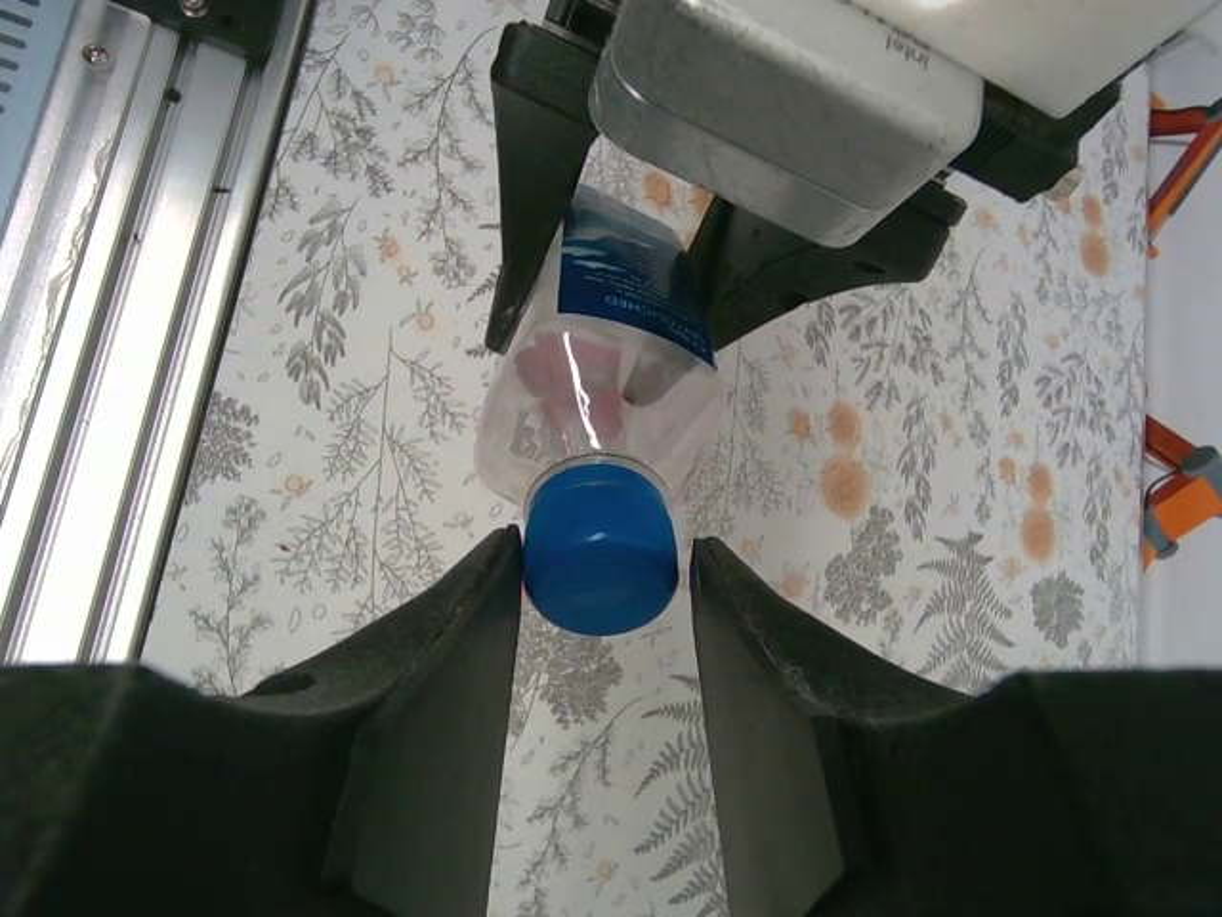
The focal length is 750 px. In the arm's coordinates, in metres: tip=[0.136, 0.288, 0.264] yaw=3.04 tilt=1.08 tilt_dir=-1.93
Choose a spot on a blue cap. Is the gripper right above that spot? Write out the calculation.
Blue cap: pixel (600, 549)
Spot straight below the gripper: (605, 552)
Gap right in the picture ≈ -0.004 m
Gap up in the picture ≈ 0.001 m
Picture right, in the arm's axes = (cos(yaw), sin(yaw)) = (cos(3.04), sin(3.04)) = (-0.995, 0.101)
Picture up, in the arm's axes = (-sin(yaw), cos(yaw)) = (-0.101, -0.995)
Move = gap right × picture right + gap up × picture up = -0.004 × (-0.995, 0.101) + 0.001 × (-0.101, -0.995) = (0.004, -0.001) m
New position = tip + move = (0.136, 0.288) + (0.004, -0.001) = (0.140, 0.287) m
Distance to move = √(0.004² + (-0.001)²) = 0.004 m
Lined up (within 0.02 m)? 0.004 < 0.02, so yes
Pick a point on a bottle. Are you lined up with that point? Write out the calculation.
Bottle: pixel (604, 402)
Spot straight below the gripper: (605, 552)
Gap right in the picture ≈ 0.004 m
Gap up in the picture ≈ 0.033 m
Picture right, in the arm's axes = (cos(yaw), sin(yaw)) = (cos(3.04), sin(3.04)) = (-0.995, 0.101)
Picture up, in the arm's axes = (-sin(yaw), cos(yaw)) = (-0.101, -0.995)
Move = gap right × picture right + gap up × picture up = 0.004 × (-0.995, 0.101) + 0.033 × (-0.101, -0.995) = (-0.007, -0.032) m
New position = tip + move = (0.136, 0.288) + (-0.007, -0.032) = (0.129, 0.256) m
Distance to move = √((-0.007)² + (-0.032)²) = 0.033 m
Lined up (within 0.02 m)? 0.033 ≥ 0.02, so no
